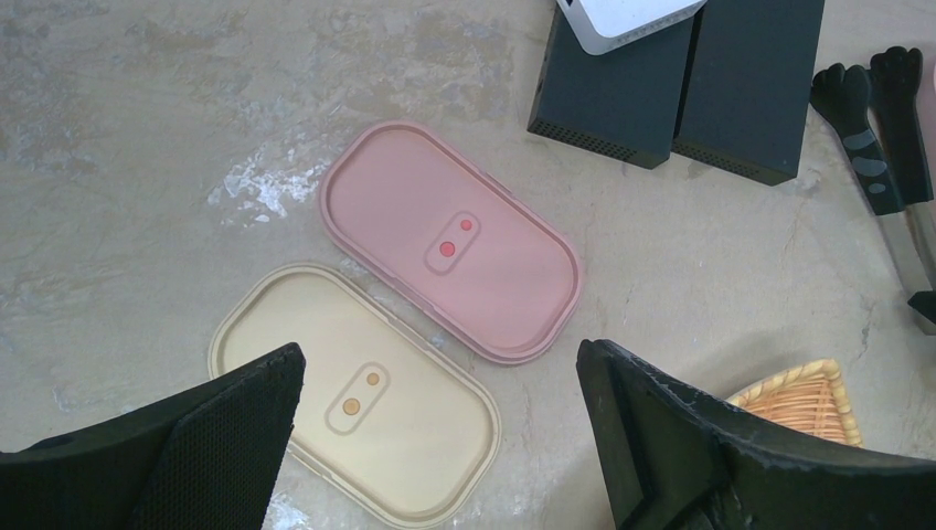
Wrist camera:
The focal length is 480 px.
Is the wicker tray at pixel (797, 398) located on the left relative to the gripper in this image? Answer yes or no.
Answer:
No.
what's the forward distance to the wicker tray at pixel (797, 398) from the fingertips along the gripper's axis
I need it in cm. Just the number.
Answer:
6.8
